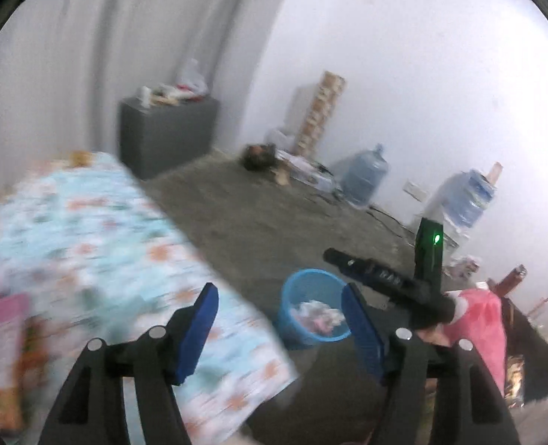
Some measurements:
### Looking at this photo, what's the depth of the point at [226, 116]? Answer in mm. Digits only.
1398

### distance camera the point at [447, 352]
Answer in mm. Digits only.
58

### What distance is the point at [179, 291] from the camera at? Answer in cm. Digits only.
25.2

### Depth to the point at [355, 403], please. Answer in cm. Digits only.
58.5

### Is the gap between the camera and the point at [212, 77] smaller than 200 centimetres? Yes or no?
Yes.

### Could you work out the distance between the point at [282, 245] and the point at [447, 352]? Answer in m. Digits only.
0.979

